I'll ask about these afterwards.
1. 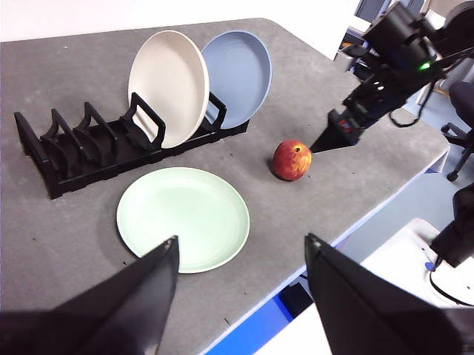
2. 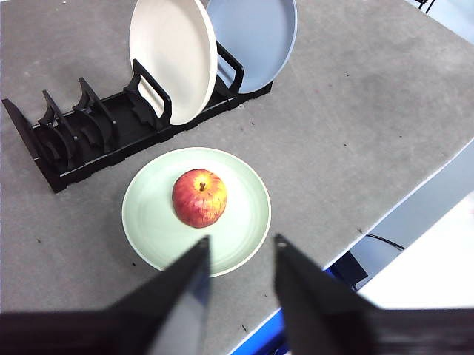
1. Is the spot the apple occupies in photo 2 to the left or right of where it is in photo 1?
left
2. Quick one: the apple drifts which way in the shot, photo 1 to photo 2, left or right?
left
